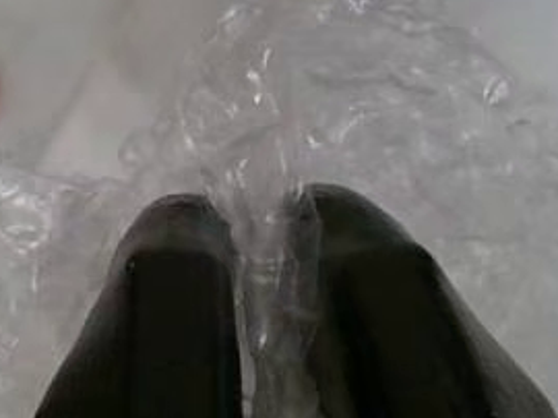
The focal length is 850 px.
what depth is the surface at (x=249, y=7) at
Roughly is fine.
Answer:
It's 12 cm away.
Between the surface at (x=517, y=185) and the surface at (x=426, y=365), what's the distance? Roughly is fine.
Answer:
It's about 6 cm.
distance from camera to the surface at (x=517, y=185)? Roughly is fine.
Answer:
I'd estimate 12 cm.
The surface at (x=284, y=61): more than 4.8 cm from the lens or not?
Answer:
yes
